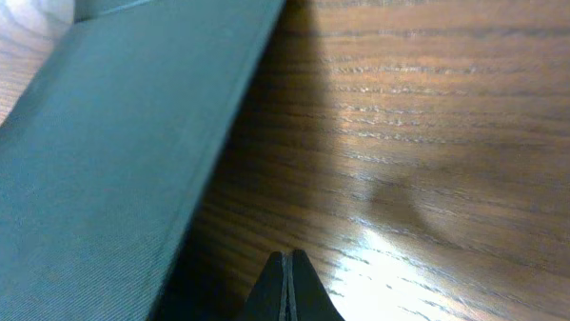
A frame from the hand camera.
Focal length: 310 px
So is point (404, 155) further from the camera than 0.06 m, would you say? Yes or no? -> Yes
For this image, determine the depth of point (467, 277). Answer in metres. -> 0.096 m
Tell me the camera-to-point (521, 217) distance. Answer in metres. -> 0.089 m
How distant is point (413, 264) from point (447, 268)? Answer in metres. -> 0.010 m
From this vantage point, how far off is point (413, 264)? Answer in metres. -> 0.105 m
